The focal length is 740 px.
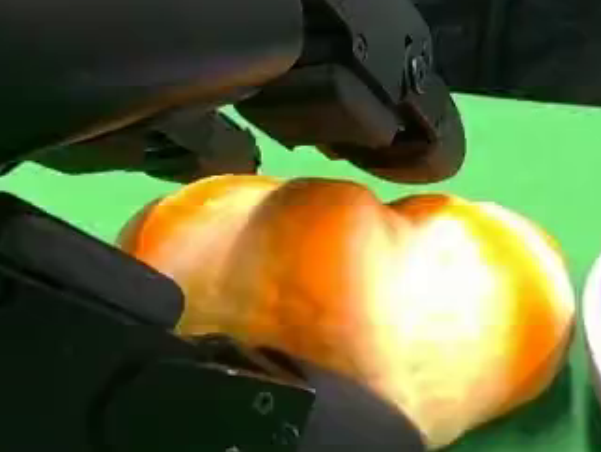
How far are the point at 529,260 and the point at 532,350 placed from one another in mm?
19

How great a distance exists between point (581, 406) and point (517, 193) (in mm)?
153

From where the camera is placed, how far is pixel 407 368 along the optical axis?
126mm

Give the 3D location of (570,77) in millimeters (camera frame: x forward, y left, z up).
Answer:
(793, -290, 160)

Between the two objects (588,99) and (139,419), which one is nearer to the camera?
(139,419)

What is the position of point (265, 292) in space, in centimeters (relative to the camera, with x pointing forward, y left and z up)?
(12.5, 0.6, -1.1)

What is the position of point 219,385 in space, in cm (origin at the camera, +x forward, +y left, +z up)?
(9.4, 1.0, -2.1)

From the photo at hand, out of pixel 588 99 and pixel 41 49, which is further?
pixel 588 99

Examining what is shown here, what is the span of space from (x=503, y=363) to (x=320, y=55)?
0.224 ft

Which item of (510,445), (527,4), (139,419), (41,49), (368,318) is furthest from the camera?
(527,4)

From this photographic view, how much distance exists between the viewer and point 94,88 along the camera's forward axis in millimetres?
69

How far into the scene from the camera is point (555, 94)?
2.645ft

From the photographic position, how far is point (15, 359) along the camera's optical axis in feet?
0.270

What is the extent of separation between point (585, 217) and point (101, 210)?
186 millimetres

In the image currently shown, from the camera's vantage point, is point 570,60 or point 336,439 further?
point 570,60

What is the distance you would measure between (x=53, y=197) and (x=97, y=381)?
0.219 m

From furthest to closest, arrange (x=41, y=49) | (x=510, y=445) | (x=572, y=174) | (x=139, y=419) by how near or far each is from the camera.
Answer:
1. (x=572, y=174)
2. (x=510, y=445)
3. (x=139, y=419)
4. (x=41, y=49)

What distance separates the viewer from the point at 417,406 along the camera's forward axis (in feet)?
0.417

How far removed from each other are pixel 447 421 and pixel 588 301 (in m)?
0.045

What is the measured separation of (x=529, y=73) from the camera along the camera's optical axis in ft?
2.637

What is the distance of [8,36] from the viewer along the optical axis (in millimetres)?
63

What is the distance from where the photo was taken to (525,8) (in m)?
0.776

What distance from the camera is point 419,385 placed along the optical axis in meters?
0.127
